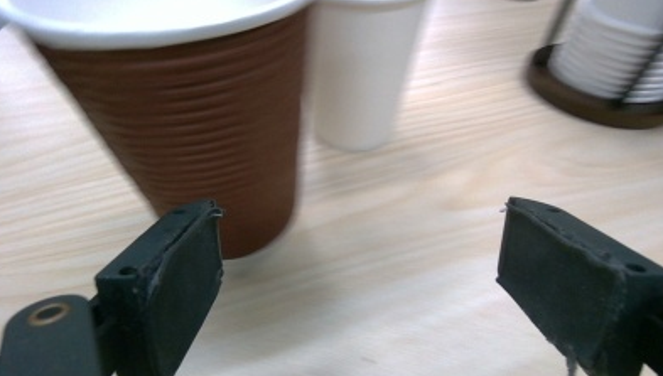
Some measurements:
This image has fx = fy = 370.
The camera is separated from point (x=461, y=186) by 20 cm.
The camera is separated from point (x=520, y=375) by 13 cm.
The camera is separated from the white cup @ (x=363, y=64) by 18 cm.
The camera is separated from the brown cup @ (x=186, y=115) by 10 cm.
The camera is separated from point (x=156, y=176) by 12 cm.
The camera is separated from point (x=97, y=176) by 20 cm.
